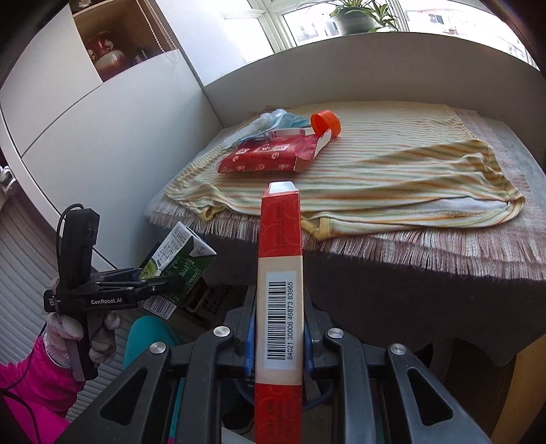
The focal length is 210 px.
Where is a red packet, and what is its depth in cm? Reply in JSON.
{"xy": [269, 157], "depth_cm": 24.9}
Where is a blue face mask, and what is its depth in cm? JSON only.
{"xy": [290, 119], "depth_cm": 35.4}
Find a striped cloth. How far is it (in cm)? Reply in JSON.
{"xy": [409, 178], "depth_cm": 17.2}
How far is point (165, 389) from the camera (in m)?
0.051
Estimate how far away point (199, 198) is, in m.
0.319
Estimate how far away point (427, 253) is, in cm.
13.1
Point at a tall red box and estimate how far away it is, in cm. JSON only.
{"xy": [280, 273], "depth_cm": 9.6}
